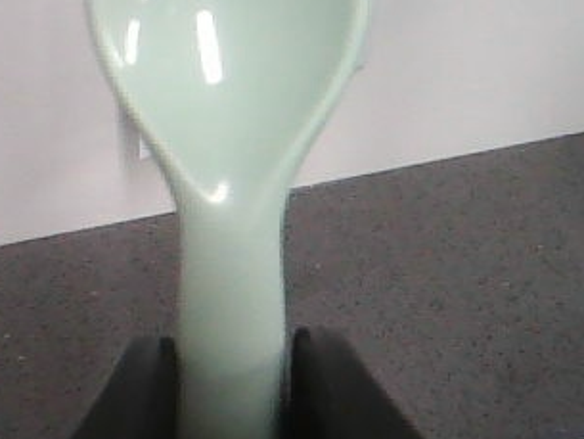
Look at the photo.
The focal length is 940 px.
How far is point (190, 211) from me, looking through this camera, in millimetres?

Point (190, 211) sits about 114 millimetres away.

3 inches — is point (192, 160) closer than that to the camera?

no

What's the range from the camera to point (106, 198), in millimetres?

I'd say 682 millimetres.

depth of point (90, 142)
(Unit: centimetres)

About 64.5 centimetres from the camera.

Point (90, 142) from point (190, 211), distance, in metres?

It comes to 0.549 metres.

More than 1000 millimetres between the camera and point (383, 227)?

no

